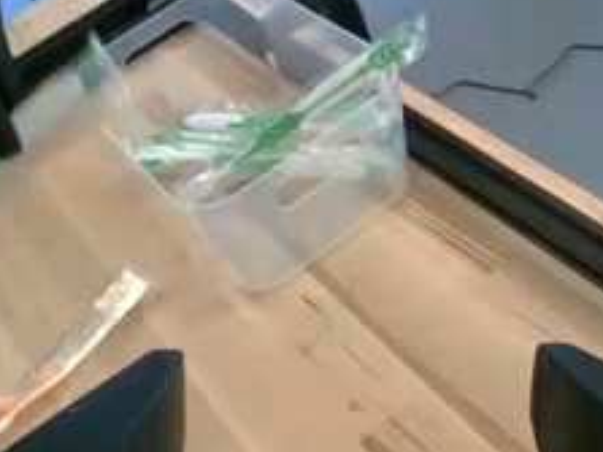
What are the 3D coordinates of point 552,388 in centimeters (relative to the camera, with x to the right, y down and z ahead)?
(2.8, 1.8, 9.9)

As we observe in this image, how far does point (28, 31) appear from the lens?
2.581 ft

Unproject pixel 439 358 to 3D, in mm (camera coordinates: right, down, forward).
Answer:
(68, 65, 432)

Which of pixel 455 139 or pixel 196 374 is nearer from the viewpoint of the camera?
pixel 196 374

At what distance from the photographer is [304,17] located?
1.964 ft

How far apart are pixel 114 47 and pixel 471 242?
1.184ft

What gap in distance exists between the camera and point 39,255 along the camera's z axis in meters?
0.57

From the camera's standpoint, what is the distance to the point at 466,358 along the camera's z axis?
1.403 ft

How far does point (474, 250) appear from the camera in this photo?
0.47 m

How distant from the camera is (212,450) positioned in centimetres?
43.2

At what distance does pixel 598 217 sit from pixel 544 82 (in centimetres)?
148.2

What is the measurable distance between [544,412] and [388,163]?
407 millimetres

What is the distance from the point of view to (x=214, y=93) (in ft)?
2.07

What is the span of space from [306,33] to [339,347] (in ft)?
0.80

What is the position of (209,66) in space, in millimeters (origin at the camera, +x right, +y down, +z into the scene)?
(-69, -120, 659)

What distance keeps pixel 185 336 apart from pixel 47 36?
15.71 inches

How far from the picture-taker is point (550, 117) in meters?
1.77

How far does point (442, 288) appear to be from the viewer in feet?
1.51

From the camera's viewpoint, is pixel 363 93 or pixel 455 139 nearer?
pixel 363 93

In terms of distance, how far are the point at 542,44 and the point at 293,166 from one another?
5.177ft
